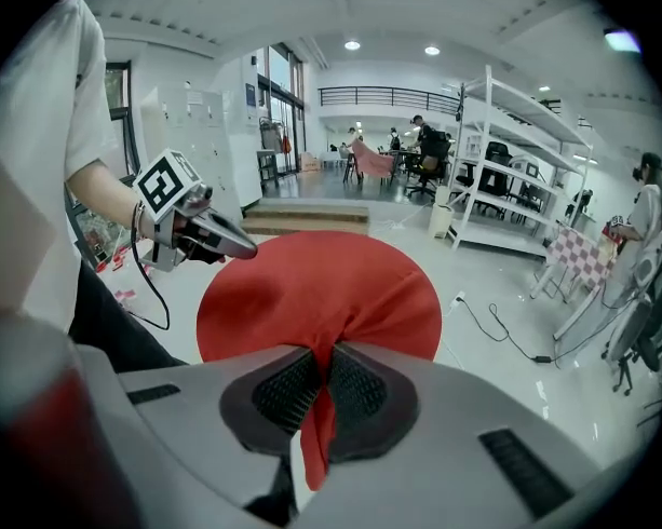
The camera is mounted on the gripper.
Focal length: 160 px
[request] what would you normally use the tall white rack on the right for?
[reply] it's normally used for storing things on its shelves.
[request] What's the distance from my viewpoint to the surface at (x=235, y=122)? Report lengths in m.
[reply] approximately 1.55 meters
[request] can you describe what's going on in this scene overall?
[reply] a gripper is holding a piece of red fabric in a bright indoor space with a shiny white floor. someone in a light shirt stands on the left with a device on their hand that has a black and white square marker. further back there are white shelves, office chairs, a few people and a railing up above.
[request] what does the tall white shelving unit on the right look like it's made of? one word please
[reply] metal
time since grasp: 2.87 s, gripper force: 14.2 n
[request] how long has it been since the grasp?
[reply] 2.87 s
